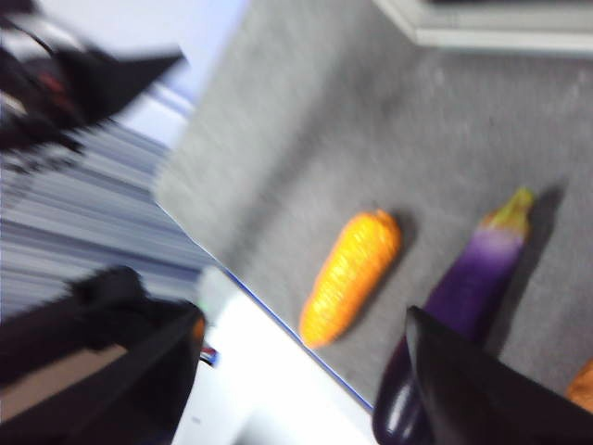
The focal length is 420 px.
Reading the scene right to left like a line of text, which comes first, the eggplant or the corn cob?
The eggplant.
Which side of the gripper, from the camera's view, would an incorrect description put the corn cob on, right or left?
Left.
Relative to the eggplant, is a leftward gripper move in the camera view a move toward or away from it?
Away from.
